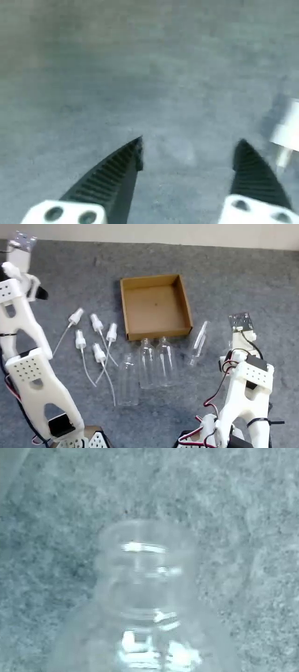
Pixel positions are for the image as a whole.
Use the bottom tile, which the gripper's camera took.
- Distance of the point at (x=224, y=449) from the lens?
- around 0.158 m
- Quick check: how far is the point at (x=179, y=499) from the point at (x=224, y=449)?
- around 0.023 m
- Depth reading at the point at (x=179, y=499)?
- around 0.155 m
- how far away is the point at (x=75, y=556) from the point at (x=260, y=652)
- around 0.074 m
